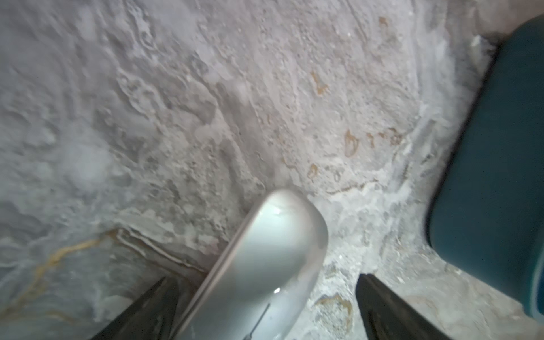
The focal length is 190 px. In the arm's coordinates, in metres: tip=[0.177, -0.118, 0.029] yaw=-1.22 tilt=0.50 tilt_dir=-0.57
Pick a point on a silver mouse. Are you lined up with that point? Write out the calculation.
Silver mouse: pixel (264, 259)
Going straight down, the gripper lands at: (267, 278)
Offset right in the picture ≈ -0.001 m
Offset up in the picture ≈ 0.010 m
Picture right, in the arm's axes = (cos(yaw), sin(yaw)) = (cos(-1.22), sin(-1.22)) = (0.344, -0.939)
Picture up, in the arm's axes = (-sin(yaw), cos(yaw)) = (0.939, 0.344)
Move = offset right × picture right + offset up × picture up = -0.001 × (0.344, -0.939) + 0.010 × (0.939, 0.344) = (0.009, 0.004) m
Goal = tip + move = (0.177, -0.118) + (0.009, 0.004) = (0.186, -0.114) m
Length of the move = √(0.009² + 0.004²) = 0.010 m
Lined up (within 0.02 m)? 0.010 < 0.02, so yes
